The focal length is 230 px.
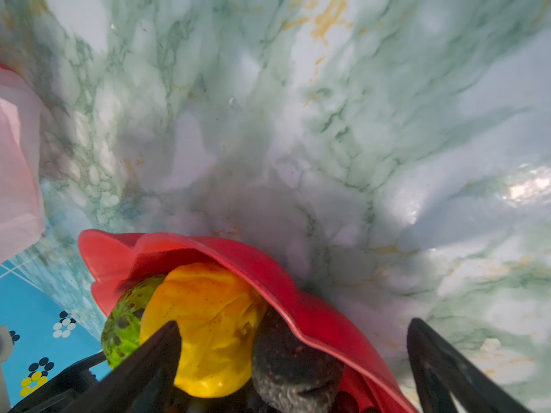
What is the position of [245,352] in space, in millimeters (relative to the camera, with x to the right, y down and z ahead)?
(-16, 74, 127)

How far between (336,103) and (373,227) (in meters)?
0.057

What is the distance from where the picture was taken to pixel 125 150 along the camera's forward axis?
0.169 meters

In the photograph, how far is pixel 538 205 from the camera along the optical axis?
0.074 meters

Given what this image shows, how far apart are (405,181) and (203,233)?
140 mm

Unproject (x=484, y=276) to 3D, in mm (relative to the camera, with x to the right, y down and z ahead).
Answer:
(92, 29, 95)

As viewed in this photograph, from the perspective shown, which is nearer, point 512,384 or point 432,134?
point 432,134

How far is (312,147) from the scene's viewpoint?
0.102 metres

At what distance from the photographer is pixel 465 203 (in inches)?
3.33

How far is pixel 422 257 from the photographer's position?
10.4 cm

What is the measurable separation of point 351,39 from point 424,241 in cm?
8.4

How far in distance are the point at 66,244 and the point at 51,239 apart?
0.045m

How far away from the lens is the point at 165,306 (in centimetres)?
13.0

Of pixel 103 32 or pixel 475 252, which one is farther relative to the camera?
pixel 103 32

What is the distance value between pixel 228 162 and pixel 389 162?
0.083 metres

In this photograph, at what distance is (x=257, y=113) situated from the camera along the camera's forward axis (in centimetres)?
10.7

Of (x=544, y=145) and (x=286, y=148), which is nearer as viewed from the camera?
(x=544, y=145)

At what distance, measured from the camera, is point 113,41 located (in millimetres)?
126

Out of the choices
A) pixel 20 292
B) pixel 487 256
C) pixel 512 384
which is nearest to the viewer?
pixel 487 256

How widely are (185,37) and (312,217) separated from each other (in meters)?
0.099

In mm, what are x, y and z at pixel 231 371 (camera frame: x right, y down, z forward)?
(-22, 80, 123)

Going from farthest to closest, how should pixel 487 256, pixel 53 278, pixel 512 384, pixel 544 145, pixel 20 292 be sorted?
pixel 20 292 > pixel 53 278 > pixel 512 384 > pixel 487 256 > pixel 544 145

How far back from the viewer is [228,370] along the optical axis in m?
0.121
